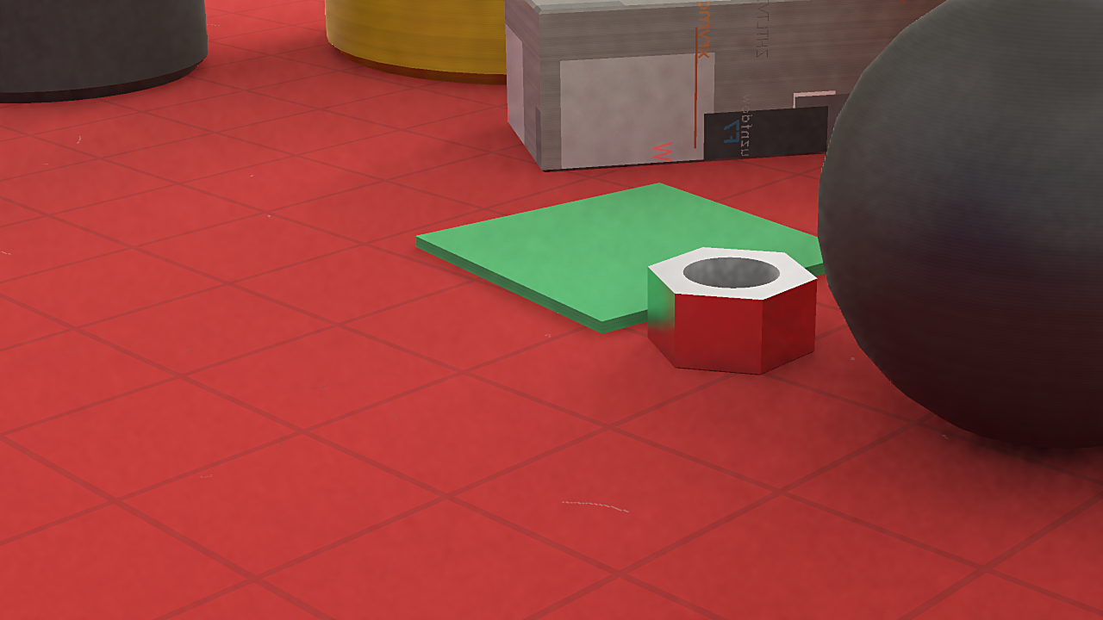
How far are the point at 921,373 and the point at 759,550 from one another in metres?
0.036

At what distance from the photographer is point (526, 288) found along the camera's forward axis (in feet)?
1.114

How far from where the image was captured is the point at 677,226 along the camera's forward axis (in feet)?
1.225

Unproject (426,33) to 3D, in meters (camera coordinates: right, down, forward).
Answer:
(-0.036, -0.079, 0.510)

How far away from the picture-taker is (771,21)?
421mm

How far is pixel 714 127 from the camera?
1.401 ft

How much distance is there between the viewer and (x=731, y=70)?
423 mm

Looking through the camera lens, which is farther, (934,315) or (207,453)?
(207,453)

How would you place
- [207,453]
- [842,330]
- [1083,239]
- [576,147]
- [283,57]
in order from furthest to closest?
[283,57] > [576,147] > [842,330] > [207,453] > [1083,239]

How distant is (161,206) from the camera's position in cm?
40.2

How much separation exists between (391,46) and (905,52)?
28.4 cm

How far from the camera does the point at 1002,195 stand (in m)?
0.236

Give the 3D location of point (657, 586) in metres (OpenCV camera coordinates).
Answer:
(0.014, 0.036, 0.234)

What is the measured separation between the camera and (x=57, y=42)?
0.492 m

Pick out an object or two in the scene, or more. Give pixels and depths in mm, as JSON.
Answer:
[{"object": "tile", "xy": [607, 249], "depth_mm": 360}]

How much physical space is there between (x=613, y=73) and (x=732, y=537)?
0.192 metres

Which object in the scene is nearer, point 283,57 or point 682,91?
point 682,91

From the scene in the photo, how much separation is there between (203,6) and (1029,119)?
348 millimetres
